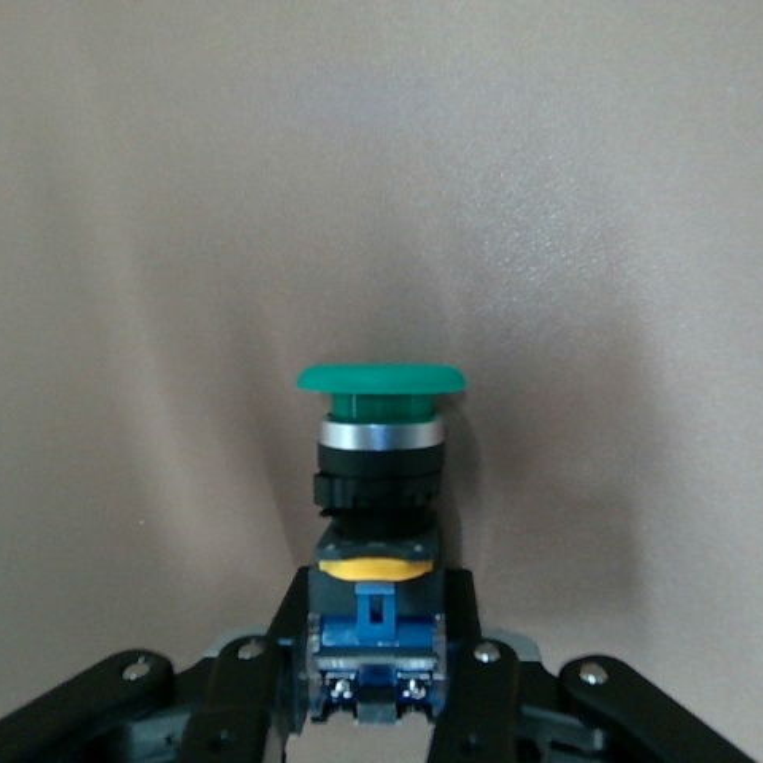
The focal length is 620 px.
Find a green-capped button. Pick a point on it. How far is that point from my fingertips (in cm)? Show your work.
Where the fingertips would meet: pixel (387, 608), depth: about 16.4 cm
Green-capped button: pixel (395, 393), depth: about 13.3 cm
Forward = object depth - fingertip depth = 13.3 - 16.4 = -3.1 cm
Right of the fingertips: about 0.4 cm
Down from the fingertips: about -5.8 cm
Straight-line distance = sqrt(forward^2 + right^2 + down^2) = sqrt((-3.1)^2 + 0.4^2 + (-5.8)^2) = 6.6 cm
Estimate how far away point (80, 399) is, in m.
0.171
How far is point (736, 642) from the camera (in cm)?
15.6
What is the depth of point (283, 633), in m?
0.126
